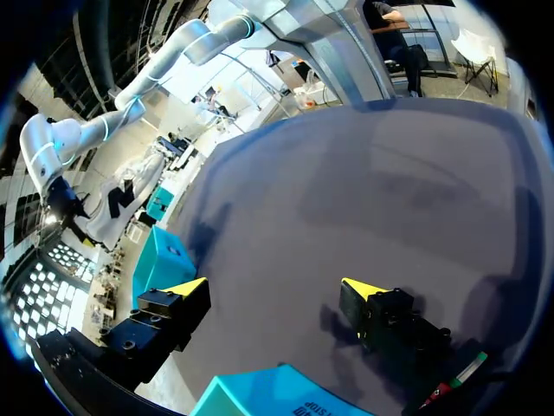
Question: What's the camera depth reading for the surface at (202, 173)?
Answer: 40.4 inches

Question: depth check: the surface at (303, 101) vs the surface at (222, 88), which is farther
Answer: The surface at (222, 88)

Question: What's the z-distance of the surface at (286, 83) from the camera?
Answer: 101.3 inches

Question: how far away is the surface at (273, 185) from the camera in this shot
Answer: 19.2 inches

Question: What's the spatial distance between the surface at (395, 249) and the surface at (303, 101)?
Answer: 102.7 inches

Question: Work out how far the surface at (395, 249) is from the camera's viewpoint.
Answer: 8.7 inches

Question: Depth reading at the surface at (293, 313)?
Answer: 10.8 inches

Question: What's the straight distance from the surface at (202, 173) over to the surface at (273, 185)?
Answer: 27.9 inches

